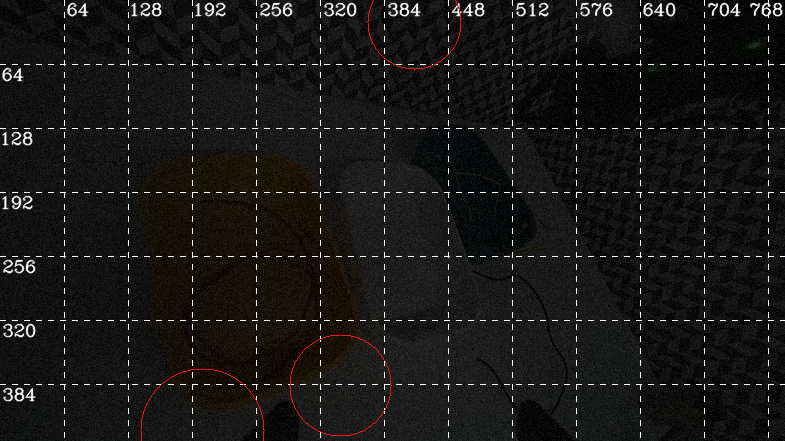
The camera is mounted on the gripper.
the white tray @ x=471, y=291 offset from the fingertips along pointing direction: 294 millimeters
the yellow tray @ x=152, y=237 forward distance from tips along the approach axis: 185 millimeters
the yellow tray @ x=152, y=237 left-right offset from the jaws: 228 millimeters left
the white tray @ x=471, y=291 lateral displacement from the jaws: 108 millimeters right
